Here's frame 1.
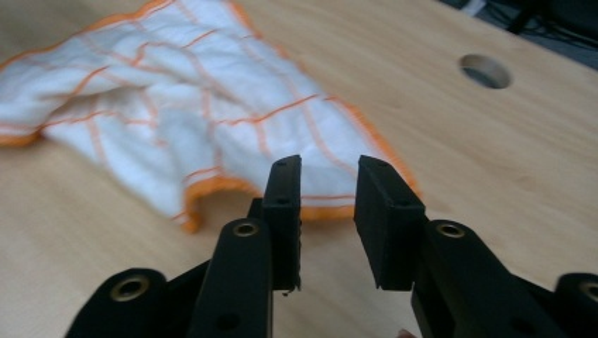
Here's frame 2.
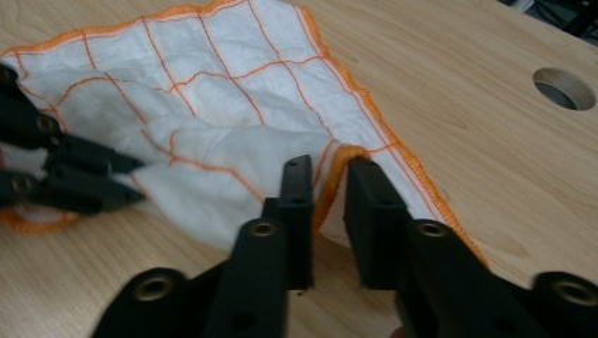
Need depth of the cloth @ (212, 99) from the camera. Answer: 20.0 cm.
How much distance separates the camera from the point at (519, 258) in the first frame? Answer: 18.6 cm.
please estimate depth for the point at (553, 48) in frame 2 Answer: 28.4 cm.
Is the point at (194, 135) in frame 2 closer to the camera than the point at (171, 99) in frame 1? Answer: Yes.
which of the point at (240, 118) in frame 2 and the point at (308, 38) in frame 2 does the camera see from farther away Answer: The point at (308, 38) in frame 2.
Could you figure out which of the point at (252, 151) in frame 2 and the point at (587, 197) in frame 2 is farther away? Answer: The point at (587, 197) in frame 2.
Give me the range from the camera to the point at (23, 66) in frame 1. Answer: 21.0 cm.
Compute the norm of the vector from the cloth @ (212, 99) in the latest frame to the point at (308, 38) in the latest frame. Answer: 10.3 cm.
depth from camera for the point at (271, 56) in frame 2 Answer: 23.7 cm.
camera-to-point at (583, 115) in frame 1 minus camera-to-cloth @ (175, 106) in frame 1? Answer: 6.3 cm.
